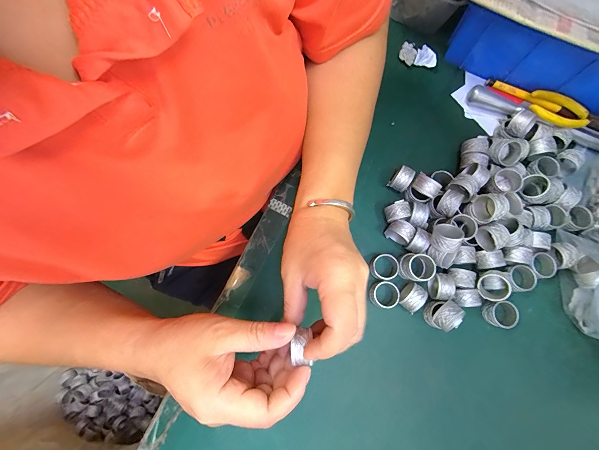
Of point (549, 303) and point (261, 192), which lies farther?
point (549, 303)

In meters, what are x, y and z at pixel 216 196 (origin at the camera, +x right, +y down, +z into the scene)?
(-0.066, -0.023, 0.217)

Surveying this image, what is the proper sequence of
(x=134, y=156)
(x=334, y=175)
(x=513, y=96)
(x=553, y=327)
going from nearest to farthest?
(x=134, y=156) → (x=334, y=175) → (x=553, y=327) → (x=513, y=96)

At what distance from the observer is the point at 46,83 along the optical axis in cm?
10.7

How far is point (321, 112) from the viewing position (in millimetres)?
247

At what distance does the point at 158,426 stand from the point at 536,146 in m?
0.51

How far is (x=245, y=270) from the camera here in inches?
12.08

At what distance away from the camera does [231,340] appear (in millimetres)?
196

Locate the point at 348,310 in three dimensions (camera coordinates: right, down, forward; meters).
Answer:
(0.032, 0.055, 0.176)

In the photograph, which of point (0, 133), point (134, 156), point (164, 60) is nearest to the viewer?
point (0, 133)

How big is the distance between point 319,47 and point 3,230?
23.7 centimetres

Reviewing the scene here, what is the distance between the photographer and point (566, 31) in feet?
0.86

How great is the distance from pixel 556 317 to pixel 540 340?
0.099 feet

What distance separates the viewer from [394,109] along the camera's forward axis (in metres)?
0.36

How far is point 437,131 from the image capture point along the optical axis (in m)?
0.35

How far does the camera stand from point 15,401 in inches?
18.90

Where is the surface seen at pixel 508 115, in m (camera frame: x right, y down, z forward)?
(0.260, -0.136, 0.339)

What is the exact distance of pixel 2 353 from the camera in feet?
0.72

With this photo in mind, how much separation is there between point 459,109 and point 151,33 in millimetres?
365

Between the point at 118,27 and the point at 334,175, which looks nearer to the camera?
the point at 118,27

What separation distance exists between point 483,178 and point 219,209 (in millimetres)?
269

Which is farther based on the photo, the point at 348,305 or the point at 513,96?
the point at 513,96

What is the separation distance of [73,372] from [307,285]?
62.9cm
